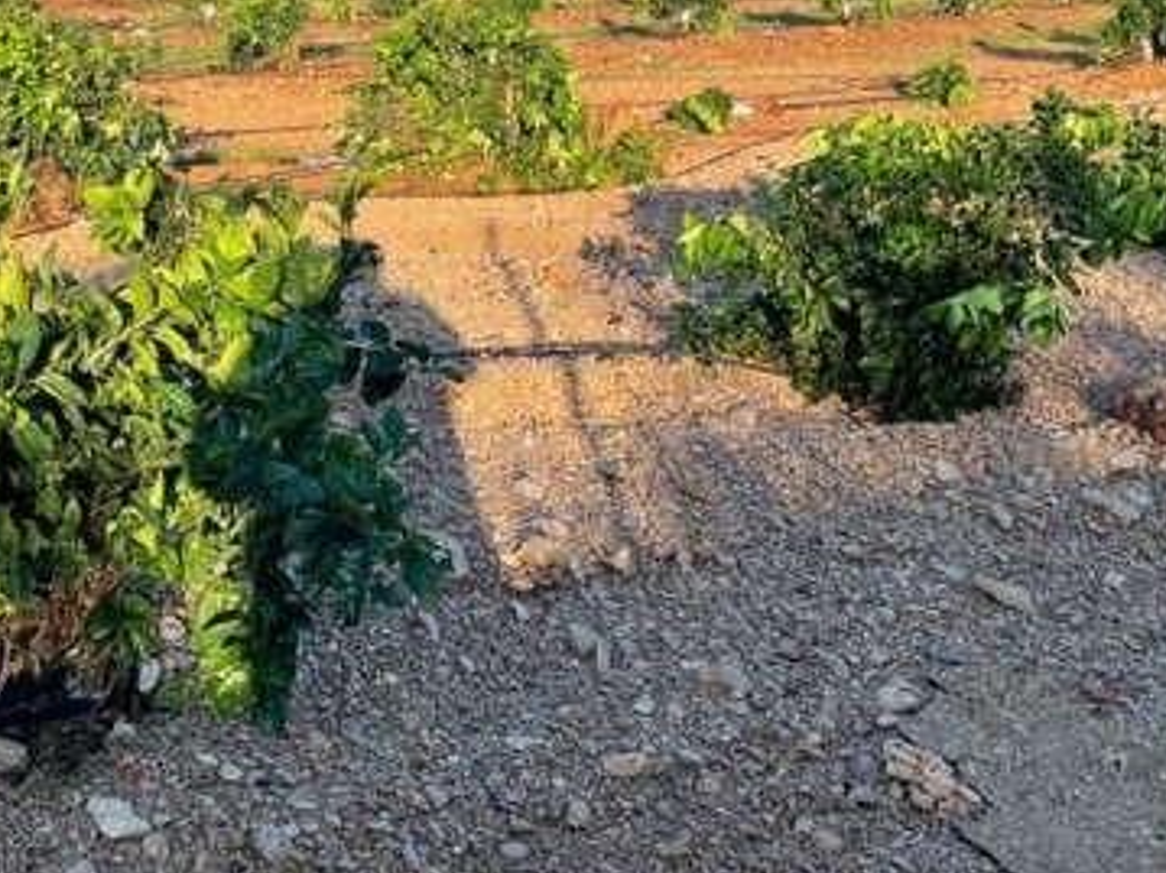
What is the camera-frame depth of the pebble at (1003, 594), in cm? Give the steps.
Edge pixels: (973, 587), (1035, 604)
True size across the view ≈ 20.7 cm
Size in the image = √((1035 - 973)² + (604 - 587)²) = 64 px
Focal length ≈ 1720 px
Distance from the camera = focal length × true size / size in the image = 1720 × 20.7 / 64 = 556.3 cm
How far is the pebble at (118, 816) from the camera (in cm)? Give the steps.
Edge pixels: (90, 817), (150, 823)
True size across the view ≈ 14.2 cm
Size in the image = √((150 - 90)² + (823 - 817)²) = 60 px
Distance from the camera = focal length × true size / size in the image = 1720 × 14.2 / 60 = 407.1 cm
